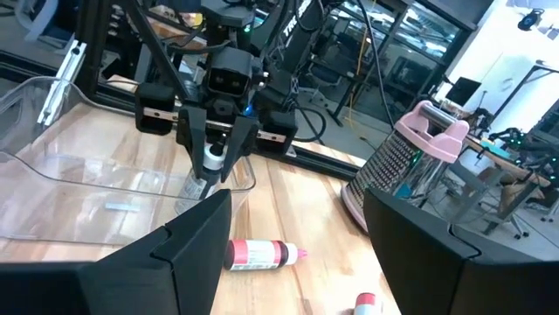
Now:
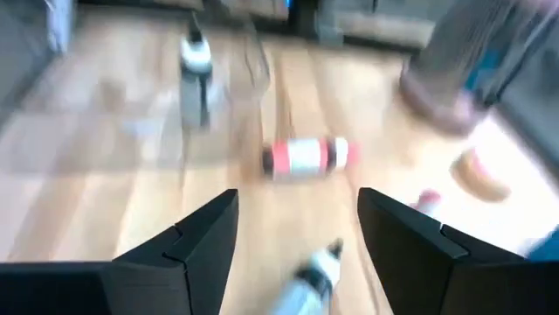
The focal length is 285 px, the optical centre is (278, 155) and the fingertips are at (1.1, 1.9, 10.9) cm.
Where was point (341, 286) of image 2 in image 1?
out of view
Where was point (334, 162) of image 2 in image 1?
[286, 260]
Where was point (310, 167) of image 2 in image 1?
[265, 262]
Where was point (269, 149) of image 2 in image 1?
[230, 241]
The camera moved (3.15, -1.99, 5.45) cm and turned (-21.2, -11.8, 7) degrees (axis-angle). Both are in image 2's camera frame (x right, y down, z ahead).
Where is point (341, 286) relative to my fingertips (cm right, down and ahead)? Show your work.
Same point in image 1: out of view, so can't triangulate
Estimated depth ~ 25.3 cm
Right of the camera = (x - centre x) * depth / focal length = (341 - 278) * 25.3 / 285 = 5.6 cm
Down from the camera = (y - centre y) * depth / focal length = (286 - 155) * 25.3 / 285 = 11.6 cm
From the fingertips = (right, down, depth) - fingertips = (5.6, 11.6, 25.3) - (1.1, 1.9, 10.9) = (4.5, 9.7, 14.4) cm
Between the fingers? no
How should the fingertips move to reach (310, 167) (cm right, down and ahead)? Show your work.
Same point in image 1: (265, 262)
Lens distortion: small
With the camera's turn undone = (265, 262) rotated by (21.2, 11.8, -7) degrees = (330, 150)
Disparity in x = 330 - 310 = 20 px
Pixels from centre = 330 - 278 = 52 px
Depth = (focal length * move right - pixels from centre * move ahead) / disparity = (285 * 3.15 - 52 * 5.45) / 20 = (897.75 - 283.4) / 20 = 614.35 / 20 = 30.7 cm
Right of the camera = (x - centre x) * depth / focal length = (310 - 278) * 30.7 / 285 = 3.4 cm
Down from the camera = (y - centre y) * depth / focal length = (167 - 155) * 30.7 / 285 = 1.3 cm
From the fingertips = (right, down, depth) - fingertips = (3.4, 1.3, 30.7) - (1.1, 1.9, 10.9) = (2.3, -0.6, 19.8) cm
Between the fingers? no
